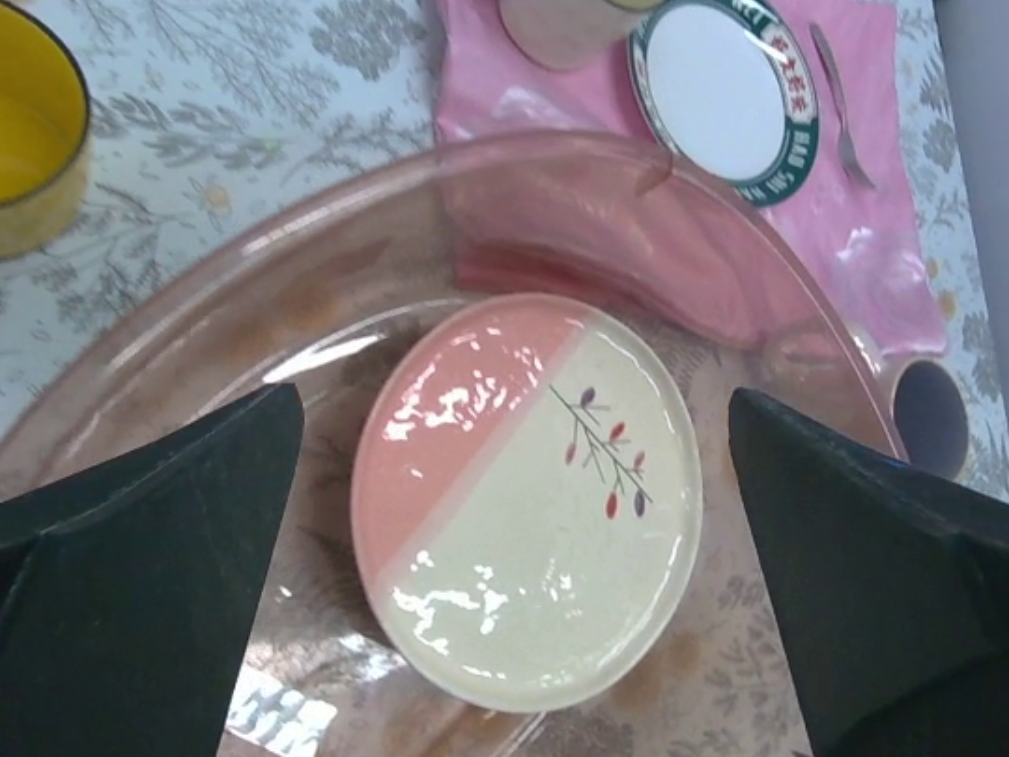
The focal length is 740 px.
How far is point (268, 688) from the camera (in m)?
0.357
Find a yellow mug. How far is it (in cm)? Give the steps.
Position in the image: (4, 120)
Edges: (14, 4), (14, 257)
Apparent span = 257 - 4 = 253 px
Real span ≈ 10.8 cm
Depth = focal length · real span / apparent span = 740 · 10.8 / 253 = 31.6 cm
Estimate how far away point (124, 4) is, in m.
0.379
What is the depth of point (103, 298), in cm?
35.1
